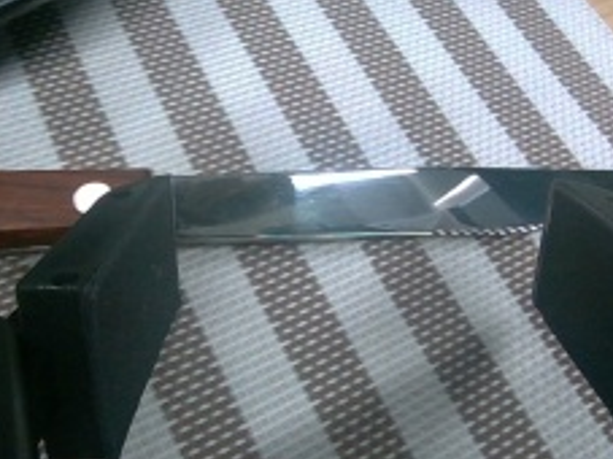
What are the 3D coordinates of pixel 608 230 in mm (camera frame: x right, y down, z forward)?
(40, 0, 78)

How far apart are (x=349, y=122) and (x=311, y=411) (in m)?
0.06

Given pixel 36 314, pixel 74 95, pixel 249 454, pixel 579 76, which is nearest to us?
pixel 36 314

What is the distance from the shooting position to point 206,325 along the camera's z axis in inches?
4.11

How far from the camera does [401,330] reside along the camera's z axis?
11.0 cm

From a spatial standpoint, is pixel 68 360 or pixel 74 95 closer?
pixel 68 360

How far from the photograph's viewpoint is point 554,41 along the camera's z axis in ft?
0.48

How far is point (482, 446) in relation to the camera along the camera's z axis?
0.340ft

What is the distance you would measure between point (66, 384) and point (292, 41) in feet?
0.31

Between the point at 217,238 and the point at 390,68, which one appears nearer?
the point at 217,238

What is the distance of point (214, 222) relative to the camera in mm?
98

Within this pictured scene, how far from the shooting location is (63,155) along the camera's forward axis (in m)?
0.11

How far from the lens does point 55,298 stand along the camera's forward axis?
0.202 ft

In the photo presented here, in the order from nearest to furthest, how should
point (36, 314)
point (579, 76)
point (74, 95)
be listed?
point (36, 314) < point (74, 95) < point (579, 76)

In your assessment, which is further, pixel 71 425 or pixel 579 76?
pixel 579 76

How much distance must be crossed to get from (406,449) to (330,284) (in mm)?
31

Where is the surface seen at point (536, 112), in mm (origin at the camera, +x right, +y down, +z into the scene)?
(54, -28, 137)

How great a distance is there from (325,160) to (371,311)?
3.3 cm

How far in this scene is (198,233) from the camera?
0.10m

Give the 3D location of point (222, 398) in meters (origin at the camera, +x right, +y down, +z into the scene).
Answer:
(-0.014, 0.028, 0.100)

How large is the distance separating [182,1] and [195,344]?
80 mm

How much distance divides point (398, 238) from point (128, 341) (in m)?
0.06

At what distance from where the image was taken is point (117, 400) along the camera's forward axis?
0.230 ft
